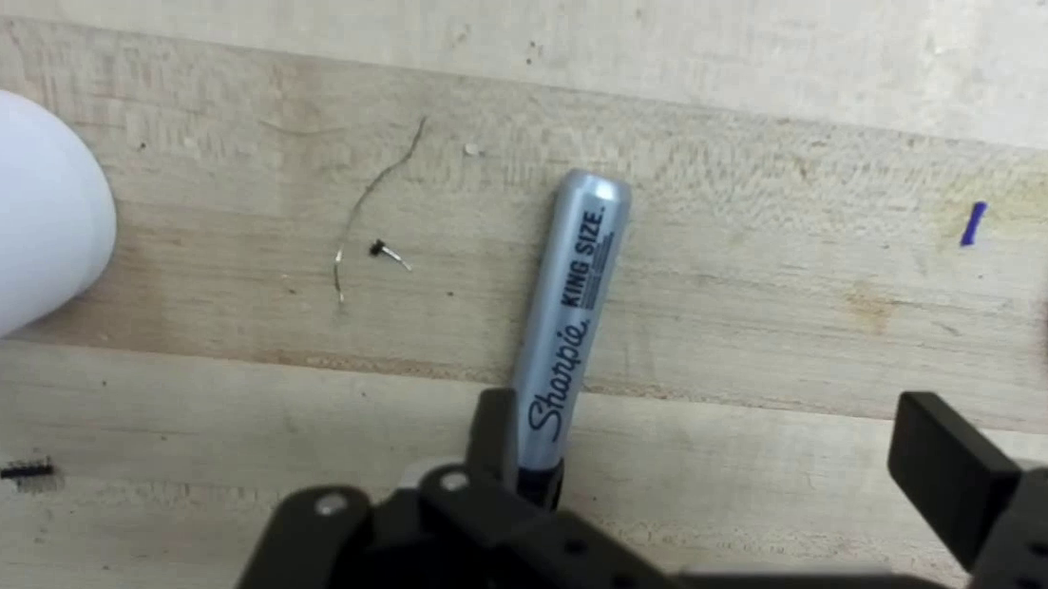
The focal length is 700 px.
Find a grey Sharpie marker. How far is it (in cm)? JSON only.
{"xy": [595, 198], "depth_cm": 19.0}
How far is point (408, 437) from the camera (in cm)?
23.1
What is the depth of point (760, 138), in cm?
20.5
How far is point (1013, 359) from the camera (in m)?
0.23
